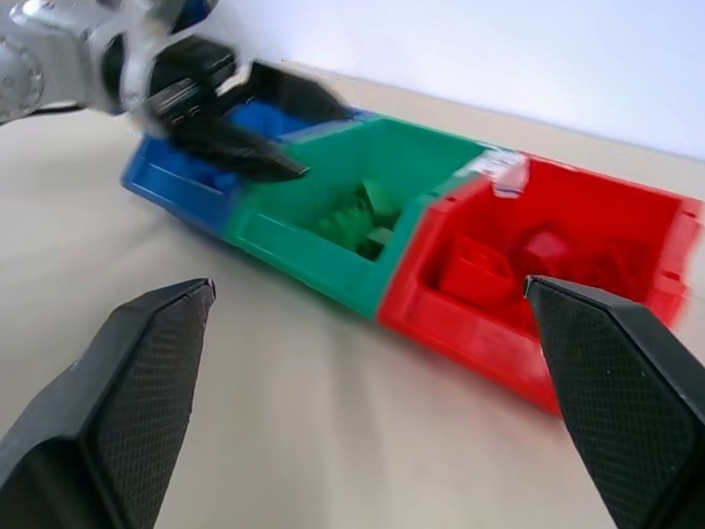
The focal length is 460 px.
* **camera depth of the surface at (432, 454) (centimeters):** 20.3
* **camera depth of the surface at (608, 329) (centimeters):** 7.2
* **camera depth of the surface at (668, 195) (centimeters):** 27.7
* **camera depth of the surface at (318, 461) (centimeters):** 19.9
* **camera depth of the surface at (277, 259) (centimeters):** 27.5
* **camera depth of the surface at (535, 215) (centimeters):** 32.2
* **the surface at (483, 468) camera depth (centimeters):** 19.9
